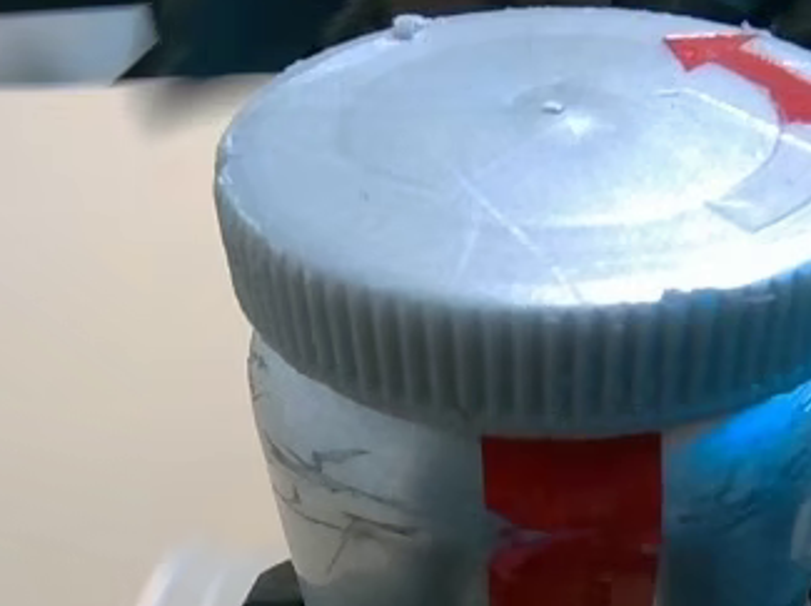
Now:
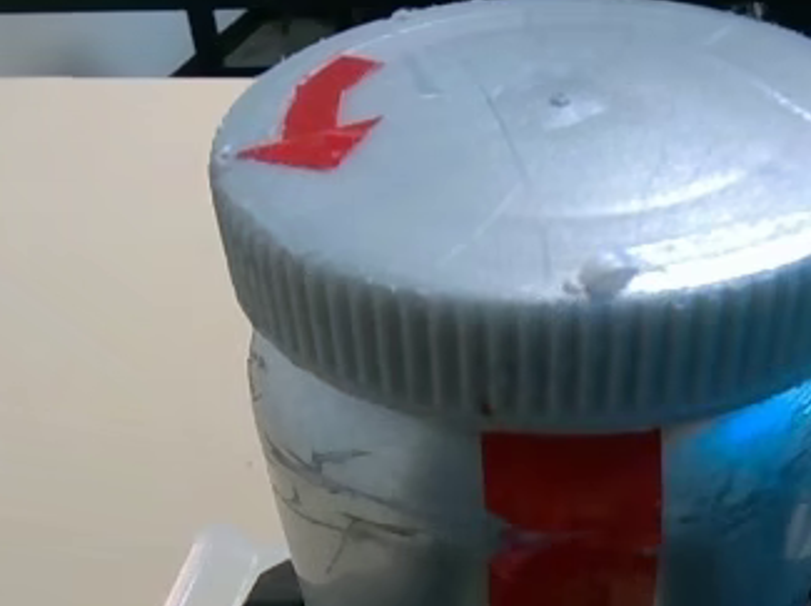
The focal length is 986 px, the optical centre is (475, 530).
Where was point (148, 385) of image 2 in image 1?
[119, 394]
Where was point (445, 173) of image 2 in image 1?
moved
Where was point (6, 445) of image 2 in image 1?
out of view
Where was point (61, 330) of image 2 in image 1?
[31, 344]
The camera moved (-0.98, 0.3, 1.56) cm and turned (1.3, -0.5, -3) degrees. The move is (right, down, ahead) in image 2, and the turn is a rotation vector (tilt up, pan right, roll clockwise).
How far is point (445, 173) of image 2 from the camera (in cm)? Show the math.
In image 1: it moved, so can't triangulate
Estimated depth: about 7.0 cm
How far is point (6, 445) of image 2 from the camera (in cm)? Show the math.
In image 1: out of view, so can't triangulate
Estimated depth: about 34.1 cm
